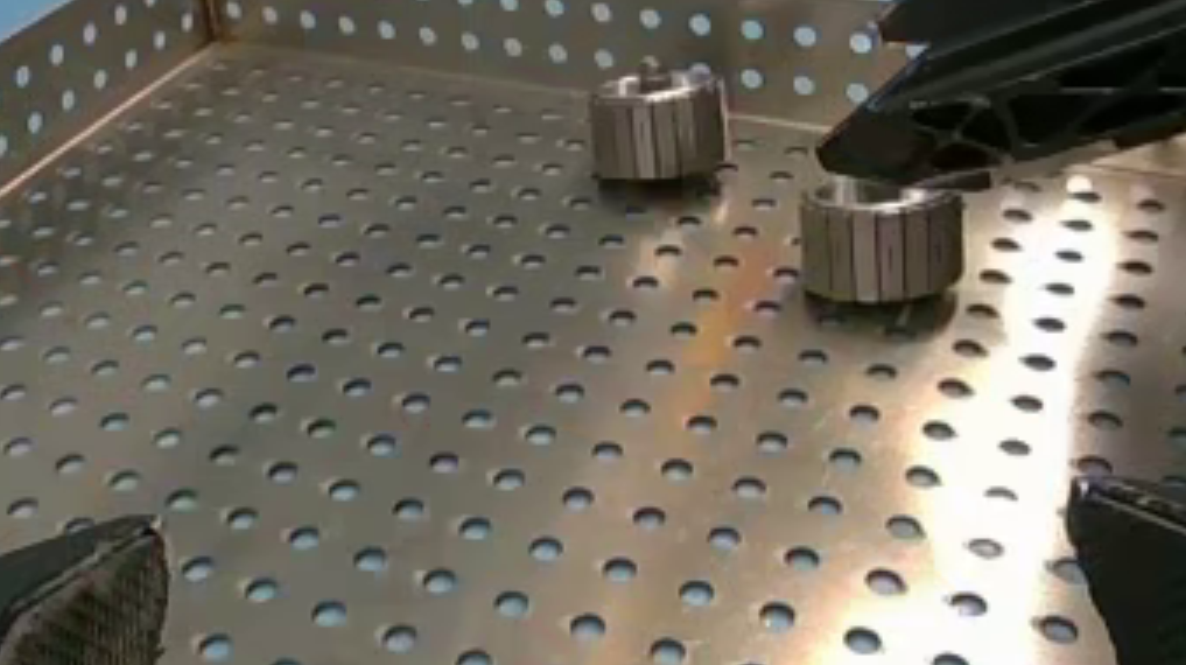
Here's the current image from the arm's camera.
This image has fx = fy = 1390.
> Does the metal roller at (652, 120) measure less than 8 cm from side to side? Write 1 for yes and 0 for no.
1
